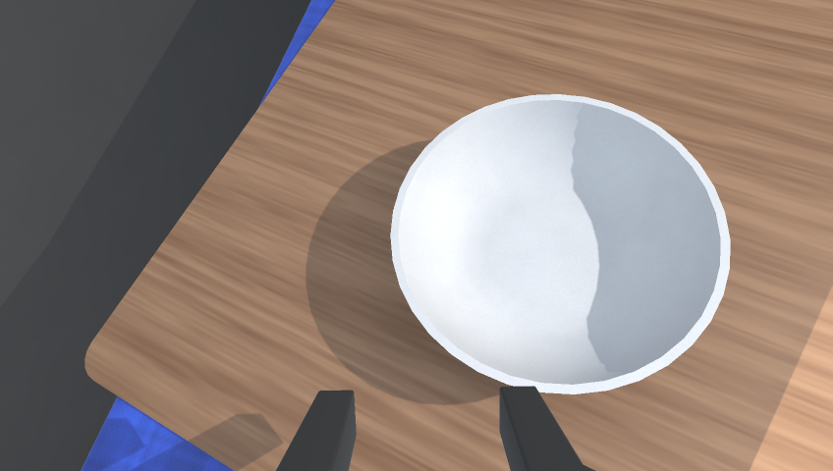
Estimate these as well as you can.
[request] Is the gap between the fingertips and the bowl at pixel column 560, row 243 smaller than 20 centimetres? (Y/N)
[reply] Y
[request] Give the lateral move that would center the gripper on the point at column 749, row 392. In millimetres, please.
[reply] 115 to the right
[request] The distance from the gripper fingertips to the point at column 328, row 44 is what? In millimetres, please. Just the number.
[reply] 218
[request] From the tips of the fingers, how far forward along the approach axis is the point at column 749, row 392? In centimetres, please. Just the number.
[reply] 5.0
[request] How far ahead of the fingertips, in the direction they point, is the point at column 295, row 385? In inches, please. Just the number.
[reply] 2.8
